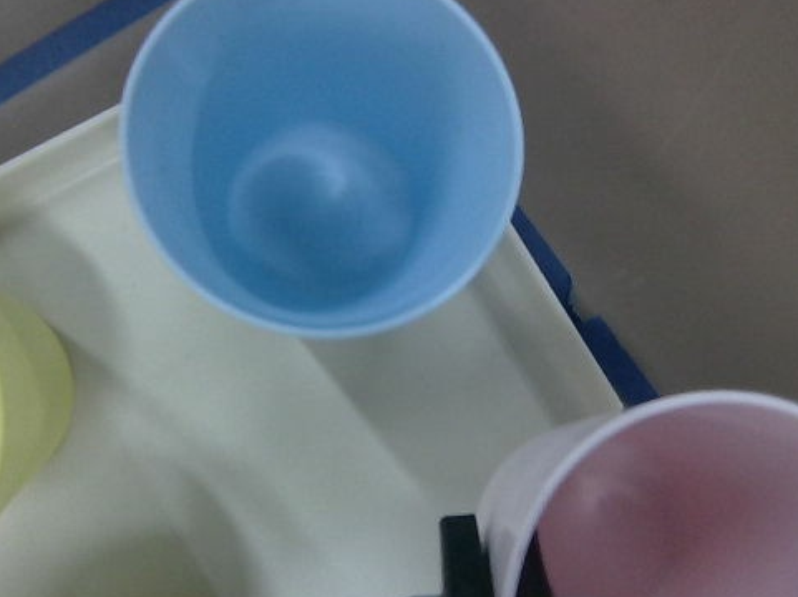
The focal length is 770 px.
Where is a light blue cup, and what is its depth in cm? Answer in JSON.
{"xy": [322, 140], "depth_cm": 22.6}
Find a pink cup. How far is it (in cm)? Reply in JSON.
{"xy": [719, 536], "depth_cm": 19.3}
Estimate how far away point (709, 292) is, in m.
0.252
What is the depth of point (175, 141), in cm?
16.8
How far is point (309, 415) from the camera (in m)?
0.225
